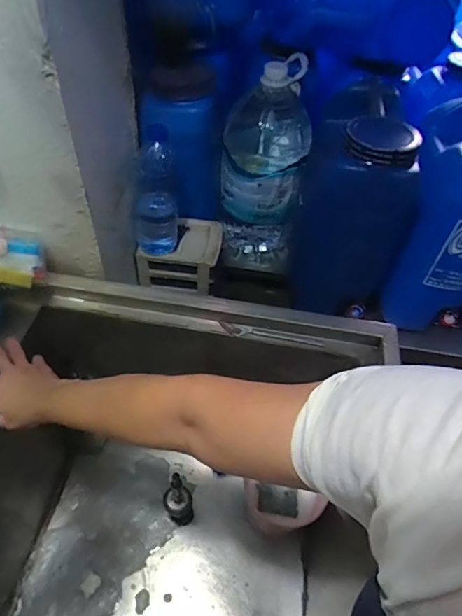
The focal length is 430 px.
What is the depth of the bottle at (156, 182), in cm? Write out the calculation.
Opposite edges: (156, 123), (156, 256)
Actual span ≈ 24.7 cm
Apparent span = 256 - 123 = 133 px
Depth = focal length · actual span / apparent span = 430 · 24.7 / 133 = 79.9 cm
